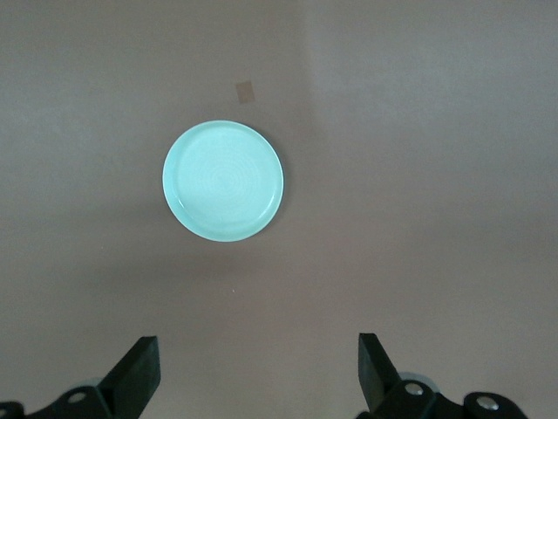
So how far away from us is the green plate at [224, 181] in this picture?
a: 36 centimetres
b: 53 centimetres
b
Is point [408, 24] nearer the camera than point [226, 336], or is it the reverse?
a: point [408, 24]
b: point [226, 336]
a
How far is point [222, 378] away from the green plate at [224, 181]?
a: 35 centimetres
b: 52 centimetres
a
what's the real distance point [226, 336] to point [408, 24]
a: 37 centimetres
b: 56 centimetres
b
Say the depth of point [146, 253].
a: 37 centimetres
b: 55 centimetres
b
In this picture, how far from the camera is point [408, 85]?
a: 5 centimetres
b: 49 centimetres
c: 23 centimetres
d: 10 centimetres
b
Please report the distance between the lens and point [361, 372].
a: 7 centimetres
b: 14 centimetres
b
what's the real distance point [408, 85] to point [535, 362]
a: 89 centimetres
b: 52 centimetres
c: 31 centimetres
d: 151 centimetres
b
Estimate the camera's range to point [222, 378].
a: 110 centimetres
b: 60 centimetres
b
